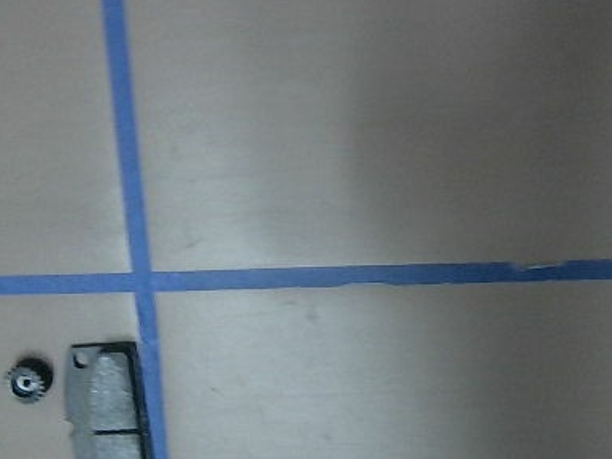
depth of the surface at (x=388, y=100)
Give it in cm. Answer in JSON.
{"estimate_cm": 32.9}
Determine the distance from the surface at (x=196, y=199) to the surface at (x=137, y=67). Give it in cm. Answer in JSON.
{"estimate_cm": 6.4}
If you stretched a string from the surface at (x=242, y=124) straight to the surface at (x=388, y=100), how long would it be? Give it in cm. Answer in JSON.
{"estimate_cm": 6.6}
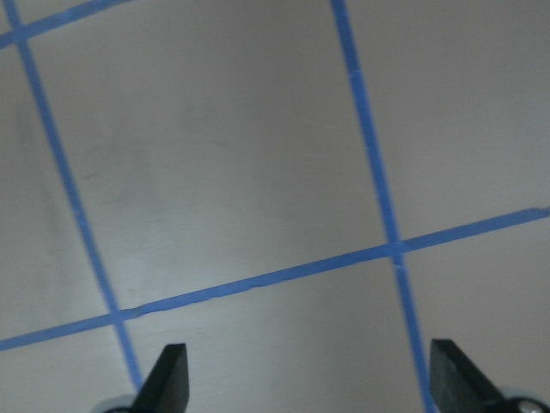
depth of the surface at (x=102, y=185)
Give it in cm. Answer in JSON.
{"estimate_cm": 32.4}
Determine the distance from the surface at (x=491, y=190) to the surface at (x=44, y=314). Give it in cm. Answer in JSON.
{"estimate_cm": 38.4}
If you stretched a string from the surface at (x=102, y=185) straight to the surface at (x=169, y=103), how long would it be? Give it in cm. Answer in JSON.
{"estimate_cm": 8.7}
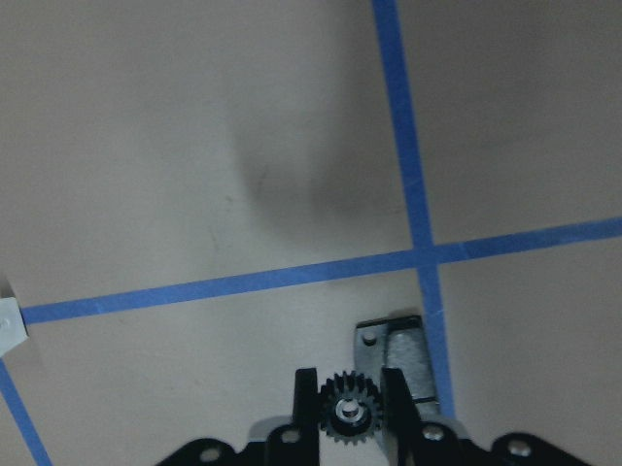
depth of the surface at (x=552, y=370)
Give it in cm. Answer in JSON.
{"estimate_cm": 24.5}
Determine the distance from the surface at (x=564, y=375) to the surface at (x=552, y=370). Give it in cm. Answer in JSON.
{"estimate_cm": 0.7}
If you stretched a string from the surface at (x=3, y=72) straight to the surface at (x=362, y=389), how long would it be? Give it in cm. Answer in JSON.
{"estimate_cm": 20.8}
